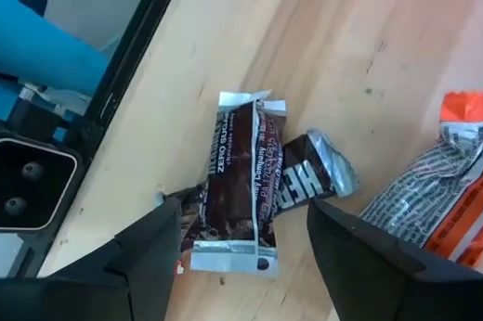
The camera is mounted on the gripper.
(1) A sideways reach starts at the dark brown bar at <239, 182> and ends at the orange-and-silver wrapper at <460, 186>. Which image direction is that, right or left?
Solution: Right.
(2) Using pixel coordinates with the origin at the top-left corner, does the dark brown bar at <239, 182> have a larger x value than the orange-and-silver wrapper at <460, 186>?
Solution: No.
